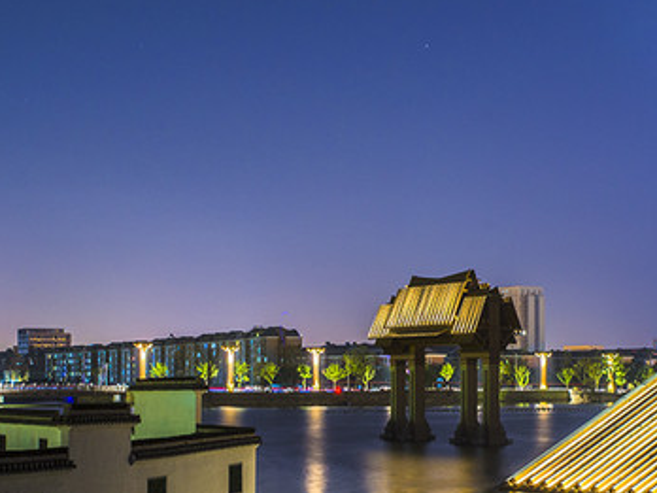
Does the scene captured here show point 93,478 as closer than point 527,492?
Yes

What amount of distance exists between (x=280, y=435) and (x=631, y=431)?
4615 cm

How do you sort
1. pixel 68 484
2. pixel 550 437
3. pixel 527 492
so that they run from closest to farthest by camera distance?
pixel 68 484 < pixel 527 492 < pixel 550 437

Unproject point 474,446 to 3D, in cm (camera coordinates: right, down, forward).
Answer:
(1057, 1459, 6111)

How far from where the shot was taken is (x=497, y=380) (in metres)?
62.9

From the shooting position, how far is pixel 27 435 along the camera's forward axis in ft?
118

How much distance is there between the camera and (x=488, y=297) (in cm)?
6093

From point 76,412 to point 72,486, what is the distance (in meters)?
2.00

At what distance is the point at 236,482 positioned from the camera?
31920 millimetres

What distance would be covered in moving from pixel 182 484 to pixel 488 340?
3510 cm

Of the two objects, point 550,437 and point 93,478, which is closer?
point 93,478

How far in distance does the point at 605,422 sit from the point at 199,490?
838 inches

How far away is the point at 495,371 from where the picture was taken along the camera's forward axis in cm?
6135

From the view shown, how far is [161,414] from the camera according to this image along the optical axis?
1371 inches

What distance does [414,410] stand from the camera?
6613cm

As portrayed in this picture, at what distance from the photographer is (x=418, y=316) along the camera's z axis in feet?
210

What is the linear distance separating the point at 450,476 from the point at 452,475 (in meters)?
0.91

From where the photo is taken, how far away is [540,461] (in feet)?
124

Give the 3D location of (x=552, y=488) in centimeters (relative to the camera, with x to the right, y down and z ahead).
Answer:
(935, 1020, 3472)

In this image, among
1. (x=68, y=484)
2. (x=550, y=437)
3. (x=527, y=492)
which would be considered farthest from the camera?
(x=550, y=437)

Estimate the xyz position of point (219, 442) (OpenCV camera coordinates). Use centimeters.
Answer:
(-365, 686, 3066)

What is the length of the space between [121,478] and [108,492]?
0.60 meters
